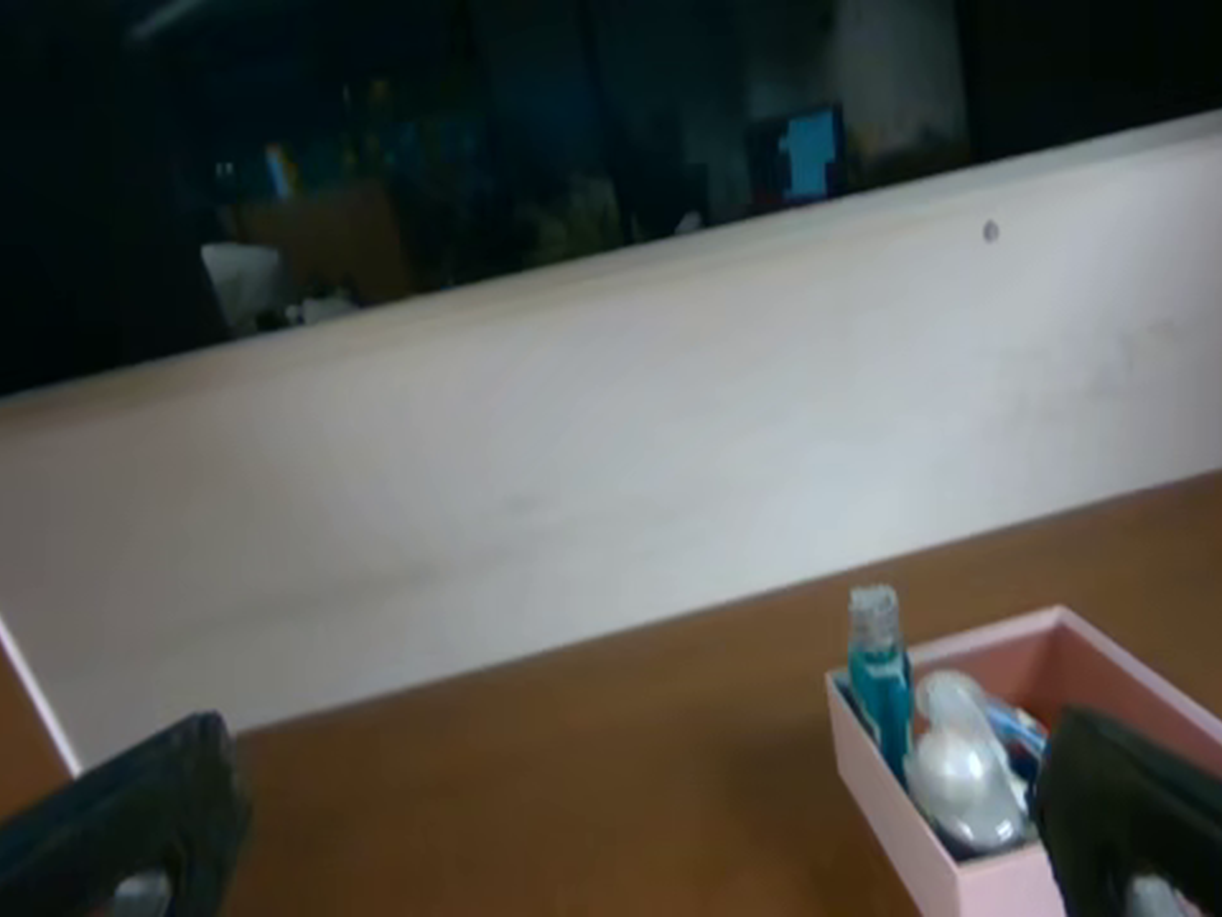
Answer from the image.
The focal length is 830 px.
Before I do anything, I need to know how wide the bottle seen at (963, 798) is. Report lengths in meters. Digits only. 0.059
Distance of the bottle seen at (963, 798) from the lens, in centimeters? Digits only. 44.7
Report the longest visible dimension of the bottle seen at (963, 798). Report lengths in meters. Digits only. 0.092
